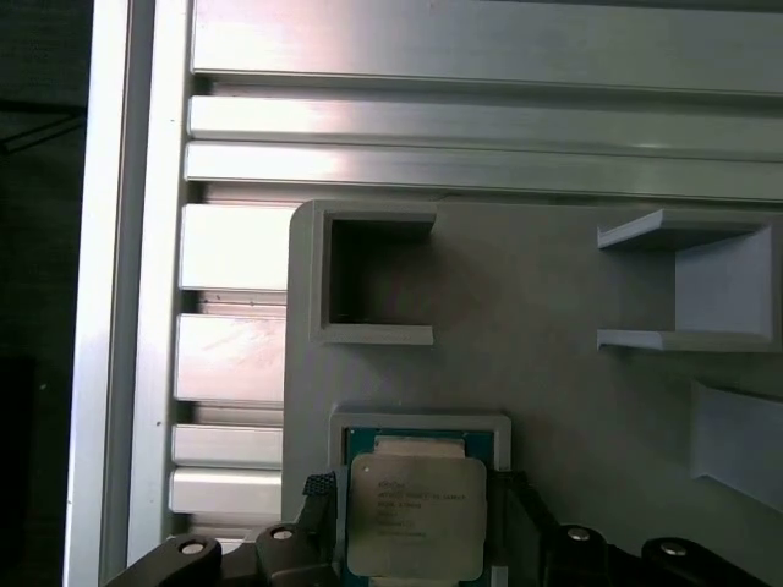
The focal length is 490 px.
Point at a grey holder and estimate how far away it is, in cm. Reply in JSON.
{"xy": [727, 259], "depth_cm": 14.2}
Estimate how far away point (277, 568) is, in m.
0.092
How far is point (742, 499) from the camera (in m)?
0.167
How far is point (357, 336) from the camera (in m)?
0.129
